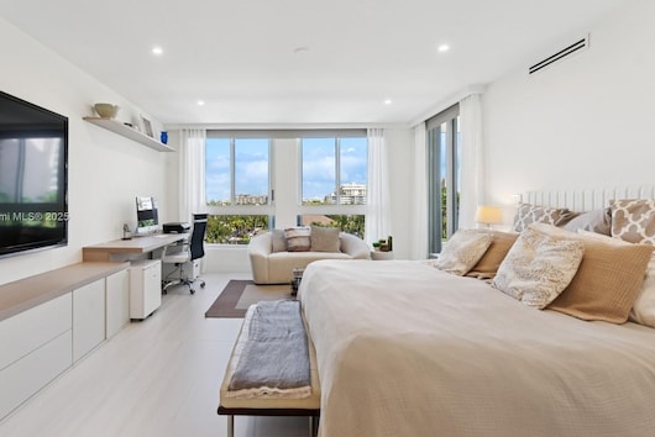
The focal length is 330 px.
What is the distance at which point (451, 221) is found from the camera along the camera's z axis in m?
5.15

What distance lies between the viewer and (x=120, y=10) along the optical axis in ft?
7.60

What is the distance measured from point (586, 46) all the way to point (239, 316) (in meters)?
4.00

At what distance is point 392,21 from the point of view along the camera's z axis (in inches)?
104

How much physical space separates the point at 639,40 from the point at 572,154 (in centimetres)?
89

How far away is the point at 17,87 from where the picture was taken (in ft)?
8.12

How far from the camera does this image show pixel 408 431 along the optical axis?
1.07 metres

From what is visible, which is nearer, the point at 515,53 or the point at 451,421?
the point at 451,421

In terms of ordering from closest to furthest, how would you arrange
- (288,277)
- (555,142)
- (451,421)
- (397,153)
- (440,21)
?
(451,421), (440,21), (555,142), (288,277), (397,153)

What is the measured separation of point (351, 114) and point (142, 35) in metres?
3.36

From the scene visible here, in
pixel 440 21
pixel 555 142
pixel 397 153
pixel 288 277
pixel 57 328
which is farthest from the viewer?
pixel 397 153

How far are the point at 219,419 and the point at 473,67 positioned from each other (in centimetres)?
389

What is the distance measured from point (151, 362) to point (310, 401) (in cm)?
162

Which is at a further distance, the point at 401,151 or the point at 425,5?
the point at 401,151

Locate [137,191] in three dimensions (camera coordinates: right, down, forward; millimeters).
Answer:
(-2760, -384, 4679)

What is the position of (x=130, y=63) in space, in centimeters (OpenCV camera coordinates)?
(-199, -156, 324)

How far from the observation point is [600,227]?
233cm

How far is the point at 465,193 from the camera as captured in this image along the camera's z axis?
4433 millimetres

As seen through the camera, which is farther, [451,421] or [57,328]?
[57,328]

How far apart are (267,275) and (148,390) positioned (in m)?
2.86

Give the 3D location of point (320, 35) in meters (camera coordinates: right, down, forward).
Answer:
(-0.07, -1.54, 2.80)

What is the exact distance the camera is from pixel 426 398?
43.4 inches

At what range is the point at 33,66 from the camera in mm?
2651
